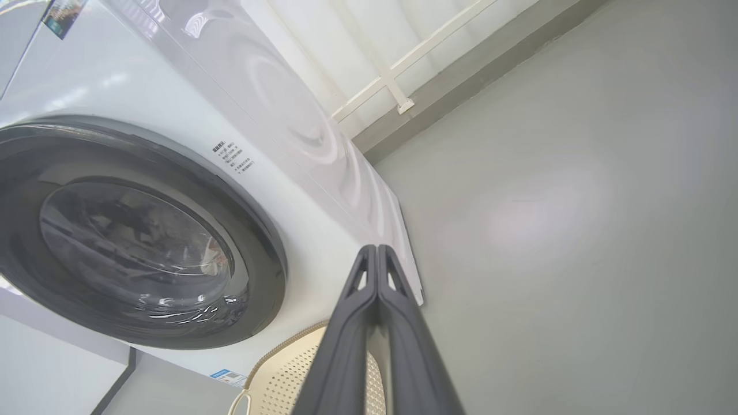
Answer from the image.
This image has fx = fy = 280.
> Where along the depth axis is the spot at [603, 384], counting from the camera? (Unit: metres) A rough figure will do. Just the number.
0.37
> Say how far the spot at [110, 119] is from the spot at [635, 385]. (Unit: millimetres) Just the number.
751
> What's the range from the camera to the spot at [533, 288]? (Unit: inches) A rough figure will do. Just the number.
20
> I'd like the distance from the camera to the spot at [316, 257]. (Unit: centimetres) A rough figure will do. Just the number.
51
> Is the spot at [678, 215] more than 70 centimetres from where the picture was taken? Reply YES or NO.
NO.
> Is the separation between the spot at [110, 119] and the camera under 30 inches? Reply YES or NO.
YES.
